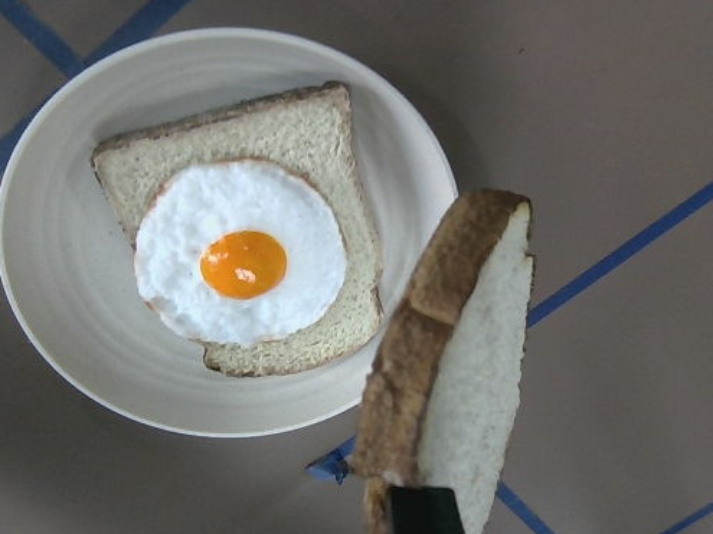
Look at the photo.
<question>What's the distance from my viewpoint to the spot at [451, 249], in cm? Reply in plain English.</question>
<answer>The distance between the lens and the spot at [451, 249] is 16.8 centimetres.</answer>
<question>What's the distance from my viewpoint to the spot at [261, 136], in cm? Reply in plain English.</question>
<answer>The distance between the lens and the spot at [261, 136] is 27.6 centimetres.</answer>
<question>What's the distance from my viewpoint to the spot at [209, 412], in cm? Reply in plain English.</question>
<answer>The distance between the lens and the spot at [209, 412] is 33.7 centimetres.</answer>
<question>What's the distance from my viewpoint to the spot at [425, 85], in cm? Reply in plain English.</question>
<answer>The distance between the lens and the spot at [425, 85] is 29.8 centimetres.</answer>
<question>What's the distance from my viewpoint to the spot at [552, 291], in cm? Reply in plain English.</question>
<answer>The distance between the lens and the spot at [552, 291] is 36.3 centimetres.</answer>
<question>What's the distance from my viewpoint to the spot at [402, 238], in cm? Reply in plain English.</question>
<answer>The distance between the lens and the spot at [402, 238] is 32.0 centimetres.</answer>
<question>Check whether the distance from the camera to the spot at [464, 62] exceeds 12 centimetres. Write 1 for yes and 0 for no.</question>
<answer>1</answer>
<question>If you measured straight from the spot at [402, 238] to the spot at [451, 249] with a ruler, what would you get, in cm? Reply in plain English.</question>
<answer>Between the spot at [402, 238] and the spot at [451, 249], the distance is 15.2 centimetres.</answer>
